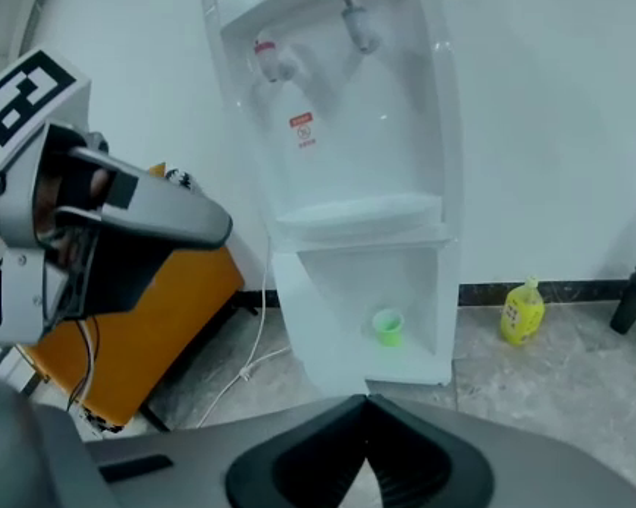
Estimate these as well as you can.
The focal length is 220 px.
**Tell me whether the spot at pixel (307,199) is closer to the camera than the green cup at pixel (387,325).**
Yep.

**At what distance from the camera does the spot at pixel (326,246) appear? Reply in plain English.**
Measured from the camera, the spot at pixel (326,246) is 34.2 cm away.

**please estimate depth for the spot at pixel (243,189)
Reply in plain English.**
The spot at pixel (243,189) has a depth from the camera of 71.2 cm.

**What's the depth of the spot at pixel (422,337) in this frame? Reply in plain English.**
The depth of the spot at pixel (422,337) is 49.1 cm.

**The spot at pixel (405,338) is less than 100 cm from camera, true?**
Yep.

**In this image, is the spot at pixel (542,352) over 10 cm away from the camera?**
Yep.

